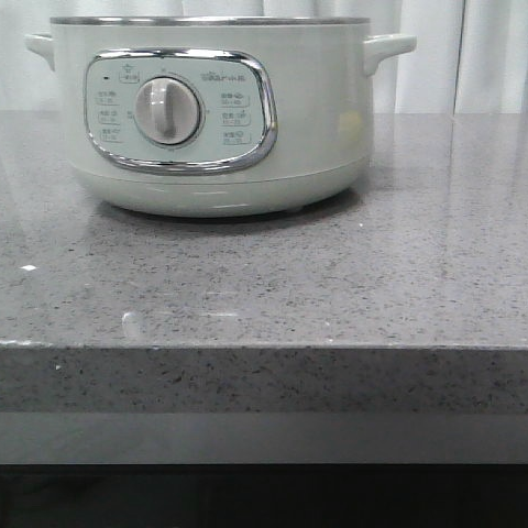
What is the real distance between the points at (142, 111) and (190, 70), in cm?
3.9
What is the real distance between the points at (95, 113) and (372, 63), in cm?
19.4
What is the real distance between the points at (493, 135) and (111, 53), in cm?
65.6
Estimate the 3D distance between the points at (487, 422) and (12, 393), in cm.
24.1
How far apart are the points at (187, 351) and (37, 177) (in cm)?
77.2
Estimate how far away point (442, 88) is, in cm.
81.5
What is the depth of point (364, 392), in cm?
26.0
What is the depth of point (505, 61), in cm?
81.9
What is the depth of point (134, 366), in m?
0.255
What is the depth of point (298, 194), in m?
0.375
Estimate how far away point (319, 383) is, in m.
0.258
